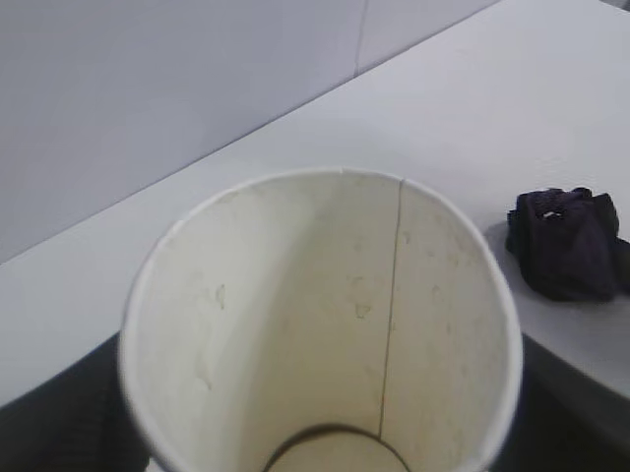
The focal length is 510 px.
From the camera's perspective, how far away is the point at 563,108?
1.678 feet

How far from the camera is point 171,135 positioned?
1.373 ft

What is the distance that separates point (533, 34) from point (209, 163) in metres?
0.42

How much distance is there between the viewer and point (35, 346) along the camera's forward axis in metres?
0.36

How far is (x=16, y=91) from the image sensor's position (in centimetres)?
31.4

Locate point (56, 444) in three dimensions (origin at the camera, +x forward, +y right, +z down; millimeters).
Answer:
(67, -35, 29)

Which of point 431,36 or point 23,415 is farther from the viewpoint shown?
point 431,36

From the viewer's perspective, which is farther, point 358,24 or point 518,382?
point 358,24

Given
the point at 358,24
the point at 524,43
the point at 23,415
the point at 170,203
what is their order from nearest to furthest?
the point at 23,415
the point at 170,203
the point at 358,24
the point at 524,43

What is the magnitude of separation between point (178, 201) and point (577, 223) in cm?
31.1

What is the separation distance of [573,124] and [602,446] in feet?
1.62

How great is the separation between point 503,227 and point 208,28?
277 millimetres

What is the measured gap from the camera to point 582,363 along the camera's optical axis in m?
0.35

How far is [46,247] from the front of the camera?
0.40 m

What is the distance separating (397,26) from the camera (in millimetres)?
539

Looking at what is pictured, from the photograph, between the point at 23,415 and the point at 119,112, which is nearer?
the point at 23,415

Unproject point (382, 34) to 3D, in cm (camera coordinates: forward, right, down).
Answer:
(53.1, 6.4, -19.6)

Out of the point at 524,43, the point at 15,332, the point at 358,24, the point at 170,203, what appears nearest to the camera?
the point at 15,332

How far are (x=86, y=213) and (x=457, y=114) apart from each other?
35.2 cm

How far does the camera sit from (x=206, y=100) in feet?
1.39

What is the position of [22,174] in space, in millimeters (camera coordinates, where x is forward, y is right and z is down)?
(350, -204, -33)

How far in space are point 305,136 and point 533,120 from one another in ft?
0.73

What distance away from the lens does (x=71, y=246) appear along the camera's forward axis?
403 mm
